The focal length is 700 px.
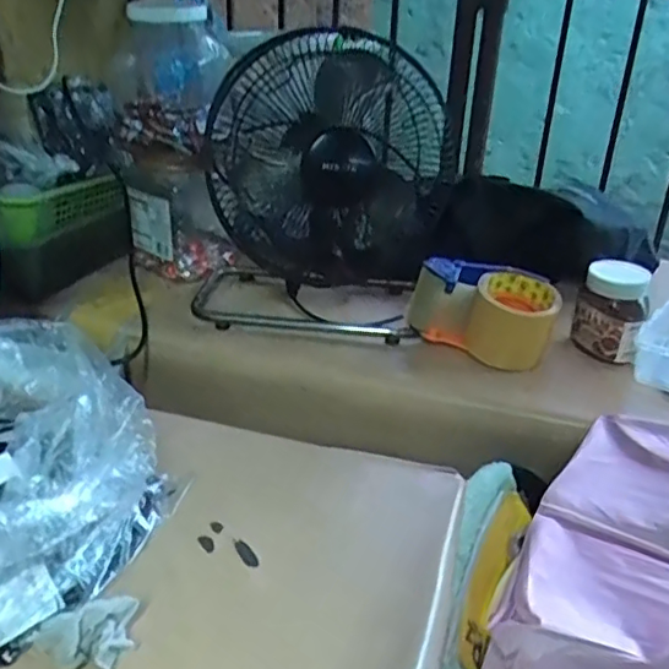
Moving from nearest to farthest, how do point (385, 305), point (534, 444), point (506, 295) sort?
point (534, 444) < point (506, 295) < point (385, 305)

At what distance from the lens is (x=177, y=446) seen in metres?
0.588

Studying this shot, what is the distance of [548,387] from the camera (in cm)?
73.2

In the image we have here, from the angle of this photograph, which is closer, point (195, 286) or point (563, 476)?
point (563, 476)

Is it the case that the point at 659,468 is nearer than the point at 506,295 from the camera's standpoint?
Yes

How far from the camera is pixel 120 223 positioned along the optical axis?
0.963 m

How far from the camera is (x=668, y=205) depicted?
248.8 centimetres

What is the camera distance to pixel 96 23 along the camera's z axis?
114.8 cm

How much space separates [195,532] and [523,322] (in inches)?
16.13

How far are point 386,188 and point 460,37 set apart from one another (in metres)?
0.460

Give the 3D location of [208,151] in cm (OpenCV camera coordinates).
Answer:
(-13.7, -20.0, 75.9)

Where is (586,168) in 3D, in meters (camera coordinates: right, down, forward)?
(0.872, -0.575, 2.414)

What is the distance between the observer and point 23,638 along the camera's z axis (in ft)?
1.381

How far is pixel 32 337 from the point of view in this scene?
576 millimetres

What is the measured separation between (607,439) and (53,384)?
465mm

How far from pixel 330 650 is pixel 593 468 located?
0.895 feet

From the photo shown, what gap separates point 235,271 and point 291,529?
20.12 inches

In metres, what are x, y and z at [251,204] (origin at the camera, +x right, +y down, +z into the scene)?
(-0.092, -0.145, 0.772)

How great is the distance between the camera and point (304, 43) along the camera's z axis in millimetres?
738

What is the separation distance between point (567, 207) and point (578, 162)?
5.414 ft

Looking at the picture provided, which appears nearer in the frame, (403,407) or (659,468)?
(659,468)

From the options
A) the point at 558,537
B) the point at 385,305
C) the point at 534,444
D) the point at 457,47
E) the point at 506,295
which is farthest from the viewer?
the point at 457,47

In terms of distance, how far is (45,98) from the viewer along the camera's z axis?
0.907 m
